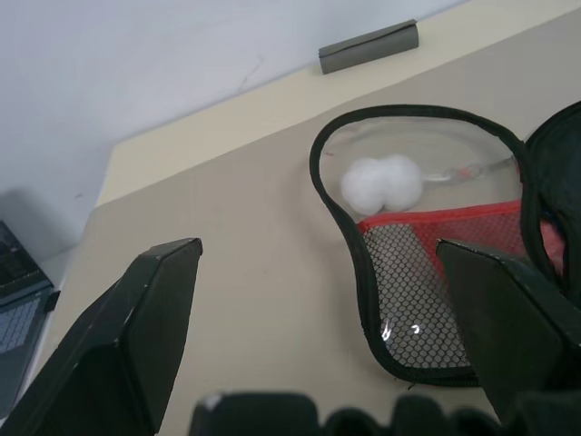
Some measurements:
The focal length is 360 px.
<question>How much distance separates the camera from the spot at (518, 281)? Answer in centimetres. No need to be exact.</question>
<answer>About 7cm</answer>
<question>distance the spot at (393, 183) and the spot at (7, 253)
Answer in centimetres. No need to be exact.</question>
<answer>About 70cm</answer>
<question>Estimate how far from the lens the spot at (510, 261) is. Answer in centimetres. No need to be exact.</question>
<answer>About 8cm</answer>
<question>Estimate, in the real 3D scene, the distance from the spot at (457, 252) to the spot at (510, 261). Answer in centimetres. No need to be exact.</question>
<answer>About 2cm</answer>
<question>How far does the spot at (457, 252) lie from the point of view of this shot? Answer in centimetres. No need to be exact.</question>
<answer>About 9cm</answer>
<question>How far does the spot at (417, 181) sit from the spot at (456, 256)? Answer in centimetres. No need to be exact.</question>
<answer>About 20cm</answer>
